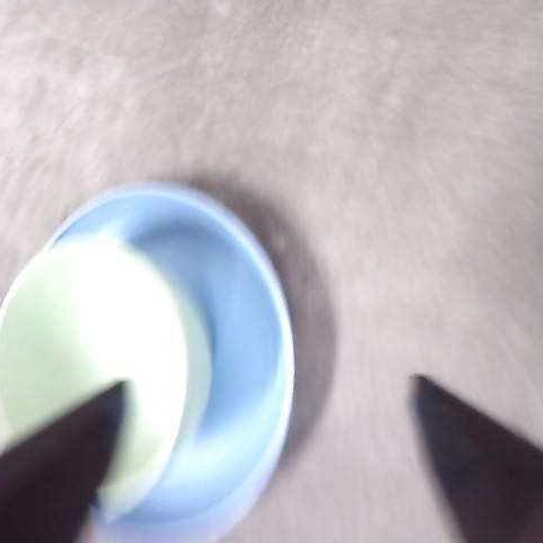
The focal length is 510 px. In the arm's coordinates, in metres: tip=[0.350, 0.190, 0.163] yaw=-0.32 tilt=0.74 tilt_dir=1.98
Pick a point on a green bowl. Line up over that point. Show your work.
Green bowl: at (92, 317)
Spot straight below the gripper: (415, 374)
Gap right in the picture ≈ -0.175 m
Gap up in the picture ≈ 0.027 m
Picture right, in the arm's axes = (cos(yaw), sin(yaw)) = (cos(-0.32), sin(-0.32)) = (0.949, -0.315)
Picture up, in the arm's axes = (-sin(yaw), cos(yaw)) = (0.315, 0.949)
Move = gap right × picture right + gap up × picture up = -0.175 × (0.949, -0.315) + 0.027 × (0.315, 0.949) = (-0.158, 0.081) m
New position = tip + move = (0.350, 0.190) + (-0.158, 0.081) = (0.192, 0.271) m
Length of the move = √((-0.158)² + 0.081²) = 0.178 m
Lined up to begin with (within 0.02 m)? 0.178 ≥ 0.02, so no
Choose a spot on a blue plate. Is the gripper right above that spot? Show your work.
Blue plate: at (217, 474)
Spot straight below the gripper: (415, 374)
Gap right in the picture ≈ -0.102 m
Gap up in the picture ≈ -0.055 m
Picture right, in the arm's axes = (cos(yaw), sin(yaw)) = (cos(-0.32), sin(-0.32)) = (0.949, -0.315)
Picture up, in the arm's axes = (-sin(yaw), cos(yaw)) = (0.315, 0.949)
Move = gap right × picture right + gap up × picture up = -0.102 × (0.949, -0.315) + (-0.055) × (0.315, 0.949) = (-0.114, -0.020) m
New position = tip + move = (0.350, 0.190) + (-0.114, -0.020) = (0.236, 0.170) m
Length of the move = √((-0.114)² + (-0.020)²) = 0.116 m
Lined up (within 0.02 m)? 0.116 ≥ 0.02, so no
